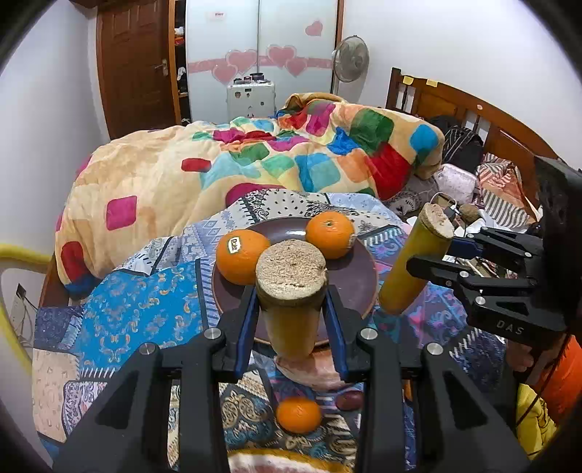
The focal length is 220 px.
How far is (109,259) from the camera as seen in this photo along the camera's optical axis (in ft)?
1.266

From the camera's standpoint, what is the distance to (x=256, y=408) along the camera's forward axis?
15.7 cm

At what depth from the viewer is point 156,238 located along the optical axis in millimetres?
400

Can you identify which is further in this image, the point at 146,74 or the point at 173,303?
the point at 146,74

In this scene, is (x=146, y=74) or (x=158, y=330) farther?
(x=146, y=74)

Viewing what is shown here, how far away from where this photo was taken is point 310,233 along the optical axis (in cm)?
27.2

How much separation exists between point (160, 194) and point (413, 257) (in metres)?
0.497

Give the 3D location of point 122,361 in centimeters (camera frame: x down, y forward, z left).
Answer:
(14.6, 16.9, 19.5)

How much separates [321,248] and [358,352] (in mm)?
194

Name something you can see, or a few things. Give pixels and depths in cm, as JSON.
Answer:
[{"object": "pale pinkish fruit", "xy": [312, 370], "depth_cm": 17.2}, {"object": "wooden headboard", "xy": [454, 106], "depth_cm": 89.2}, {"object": "colourful quilt", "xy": [254, 163], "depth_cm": 57.0}, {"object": "dark purple plate", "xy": [358, 284], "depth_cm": 25.1}, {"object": "sticker", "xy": [234, 245], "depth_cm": 22.8}]

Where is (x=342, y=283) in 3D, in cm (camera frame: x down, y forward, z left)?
(5.8, 25.9, -6.1)

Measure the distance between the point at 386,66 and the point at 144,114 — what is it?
2.382 metres

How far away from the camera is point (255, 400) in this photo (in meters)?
0.163

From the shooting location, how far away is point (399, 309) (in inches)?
7.44

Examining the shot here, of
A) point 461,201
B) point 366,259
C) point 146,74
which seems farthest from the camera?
point 146,74

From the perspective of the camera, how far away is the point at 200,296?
24.7cm

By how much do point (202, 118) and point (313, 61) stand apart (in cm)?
115.2

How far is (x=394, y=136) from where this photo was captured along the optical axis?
56.9cm
